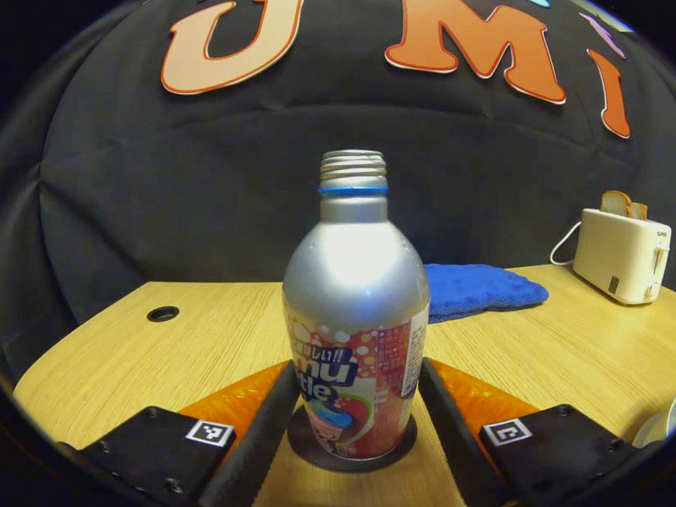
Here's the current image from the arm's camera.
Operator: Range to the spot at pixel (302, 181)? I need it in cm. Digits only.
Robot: 36.0
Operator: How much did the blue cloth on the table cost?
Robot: The photo doesn't show what the cloth cost, so I can't tell.
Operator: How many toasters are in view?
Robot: One
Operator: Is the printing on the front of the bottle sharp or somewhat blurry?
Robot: Somewhat blurry
